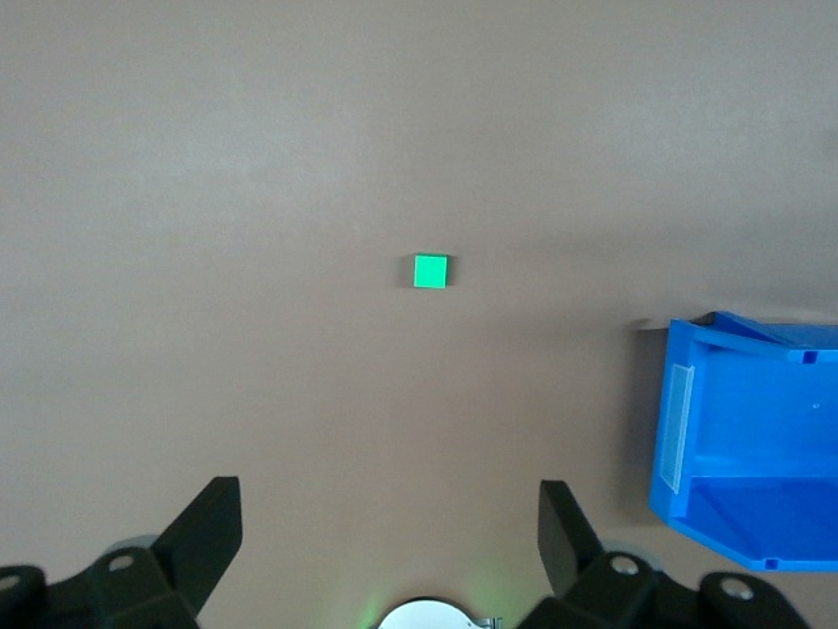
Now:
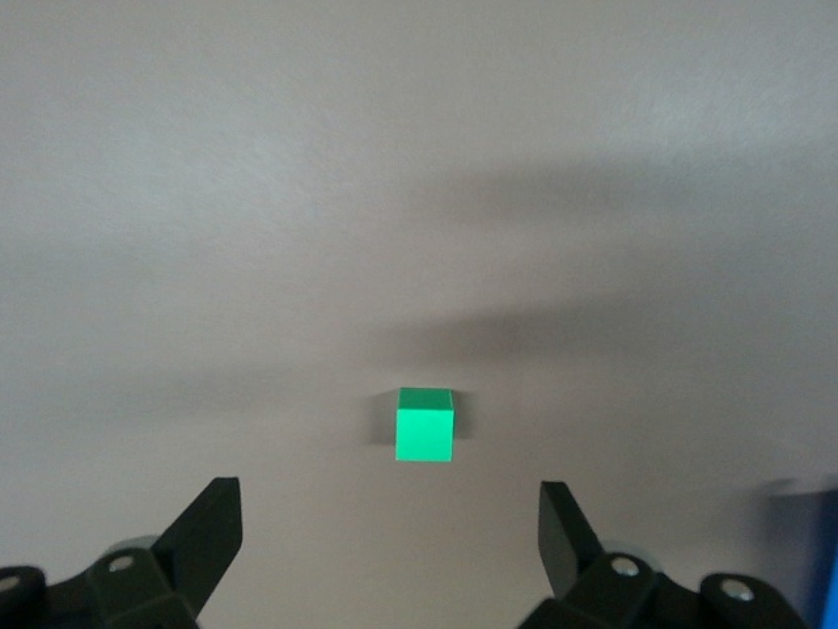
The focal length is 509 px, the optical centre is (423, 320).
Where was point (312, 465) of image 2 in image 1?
[365, 301]
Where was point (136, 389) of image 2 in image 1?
[266, 251]
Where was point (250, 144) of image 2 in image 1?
[343, 111]
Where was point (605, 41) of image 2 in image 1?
[535, 62]
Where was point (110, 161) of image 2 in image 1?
[266, 118]
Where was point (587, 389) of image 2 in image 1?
[526, 258]
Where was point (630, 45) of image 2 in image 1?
[548, 64]
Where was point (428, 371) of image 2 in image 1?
[435, 244]
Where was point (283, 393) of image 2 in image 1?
[351, 256]
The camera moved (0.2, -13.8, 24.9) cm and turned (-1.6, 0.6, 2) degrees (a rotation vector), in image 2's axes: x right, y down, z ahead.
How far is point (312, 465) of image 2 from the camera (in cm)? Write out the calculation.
Match in image 1: (365, 301)
Lens distortion: small
With the camera's turn undone = (365, 301) rotated by (1.6, -0.6, -2) degrees = (359, 289)
Parallax in y = 289 − 465 = -176 px
Pixels from centre = 289 − 320 = -31 px
Depth = (focal length × move down − pixels from centre × move ahead) / parallax = (509 × (-13.8) − (-31) × 24.9) / (-176) = (-7024.2 − (-771.9)) / (-176) = -6252.3 / (-176) = 35.5 cm
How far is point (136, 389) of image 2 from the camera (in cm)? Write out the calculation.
Match in image 1: (266, 251)
Lens distortion: small
With the camera's turn undone = (266, 251) rotated by (1.6, -0.6, -2) degrees = (257, 242)
Parallax in y = 242 − 389 = -147 px
Pixels from centre = 242 − 320 = -78 px
Depth = (focal length × move down − pixels from centre × move ahead) / parallax = (509 × (-13.8) − (-78) × 24.9) / (-147) = (-7024.2 − (-1942.2)) / (-147) = -5082 / (-147) = 34.6 cm
